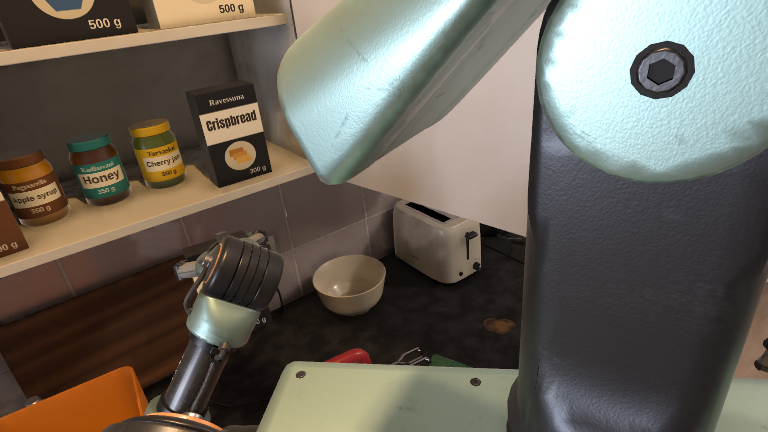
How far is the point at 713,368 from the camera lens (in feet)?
0.387

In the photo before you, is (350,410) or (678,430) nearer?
(678,430)

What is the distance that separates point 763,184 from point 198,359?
524mm

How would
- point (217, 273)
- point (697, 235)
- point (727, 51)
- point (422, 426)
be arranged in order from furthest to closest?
point (217, 273), point (422, 426), point (697, 235), point (727, 51)

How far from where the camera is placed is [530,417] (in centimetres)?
15.4

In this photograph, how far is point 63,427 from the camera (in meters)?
0.826

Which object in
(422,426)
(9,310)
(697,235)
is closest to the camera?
(697,235)

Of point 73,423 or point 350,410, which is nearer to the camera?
point 350,410

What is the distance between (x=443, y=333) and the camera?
1169 mm

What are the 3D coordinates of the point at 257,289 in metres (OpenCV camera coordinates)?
(-0.137, 0.079, 0.502)

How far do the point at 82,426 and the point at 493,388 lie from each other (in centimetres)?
89.8

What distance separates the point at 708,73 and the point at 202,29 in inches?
29.08

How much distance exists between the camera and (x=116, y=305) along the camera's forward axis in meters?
1.018

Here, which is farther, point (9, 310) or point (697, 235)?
point (9, 310)

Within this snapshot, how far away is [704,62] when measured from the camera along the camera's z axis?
7.8cm

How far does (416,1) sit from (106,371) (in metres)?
1.187

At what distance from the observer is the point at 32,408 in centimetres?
78.6

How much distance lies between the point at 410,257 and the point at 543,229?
4.242ft

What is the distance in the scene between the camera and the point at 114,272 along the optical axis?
3.360 feet

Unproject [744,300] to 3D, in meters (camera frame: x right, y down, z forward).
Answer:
(0.084, 0.020, 0.108)

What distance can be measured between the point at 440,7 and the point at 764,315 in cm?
304.1

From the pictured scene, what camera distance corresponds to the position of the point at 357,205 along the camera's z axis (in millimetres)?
1377

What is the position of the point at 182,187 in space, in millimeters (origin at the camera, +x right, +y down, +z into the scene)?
(-356, -50, 821)
